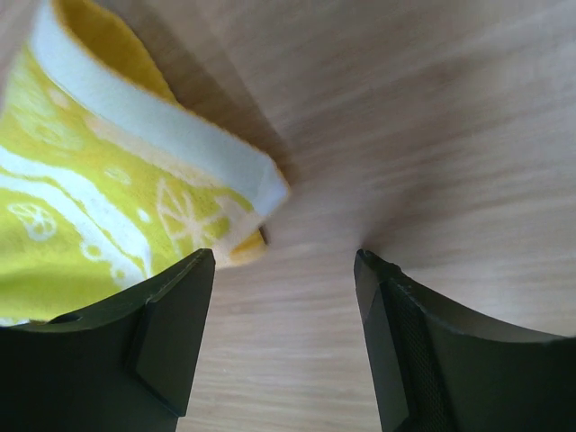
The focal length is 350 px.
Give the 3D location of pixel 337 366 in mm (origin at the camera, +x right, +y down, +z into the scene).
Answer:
(27, 87, 202)

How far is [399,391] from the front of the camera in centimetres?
9.3

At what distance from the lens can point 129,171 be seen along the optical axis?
0.502 ft

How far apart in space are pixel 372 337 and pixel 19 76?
0.15 meters

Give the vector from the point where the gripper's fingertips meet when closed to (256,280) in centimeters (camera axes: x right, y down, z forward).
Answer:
(-1.5, 1.6, 3.4)

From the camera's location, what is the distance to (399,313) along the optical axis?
0.09 meters

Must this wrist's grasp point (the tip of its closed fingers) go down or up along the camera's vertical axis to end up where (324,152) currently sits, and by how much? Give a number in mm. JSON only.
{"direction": "up", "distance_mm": 41}

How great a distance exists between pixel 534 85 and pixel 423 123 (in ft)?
0.10

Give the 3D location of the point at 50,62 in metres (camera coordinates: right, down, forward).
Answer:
(-0.076, -0.049, 0.111)

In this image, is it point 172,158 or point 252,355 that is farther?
point 252,355

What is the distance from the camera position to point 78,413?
6.2cm

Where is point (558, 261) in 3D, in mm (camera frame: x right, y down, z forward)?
(94, 16, 122)

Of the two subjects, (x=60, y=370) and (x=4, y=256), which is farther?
(x=4, y=256)

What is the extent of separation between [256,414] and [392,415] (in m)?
0.21

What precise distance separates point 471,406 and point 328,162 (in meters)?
0.09

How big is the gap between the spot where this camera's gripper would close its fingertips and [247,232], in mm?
19

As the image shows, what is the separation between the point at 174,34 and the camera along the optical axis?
12.5cm

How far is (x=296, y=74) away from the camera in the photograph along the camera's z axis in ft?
0.39

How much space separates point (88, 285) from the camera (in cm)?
22.2

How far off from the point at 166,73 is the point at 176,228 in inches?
2.72

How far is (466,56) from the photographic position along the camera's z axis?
3.86 inches

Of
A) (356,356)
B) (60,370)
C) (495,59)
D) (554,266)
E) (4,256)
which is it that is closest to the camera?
(60,370)

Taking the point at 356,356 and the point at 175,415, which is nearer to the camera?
the point at 175,415

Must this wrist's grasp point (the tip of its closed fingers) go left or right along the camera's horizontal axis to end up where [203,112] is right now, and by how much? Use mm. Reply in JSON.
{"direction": "left", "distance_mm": 31}

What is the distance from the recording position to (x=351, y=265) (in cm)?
15.5

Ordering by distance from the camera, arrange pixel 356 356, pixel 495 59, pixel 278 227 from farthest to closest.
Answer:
1. pixel 356 356
2. pixel 278 227
3. pixel 495 59

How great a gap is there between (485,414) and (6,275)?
0.938 ft
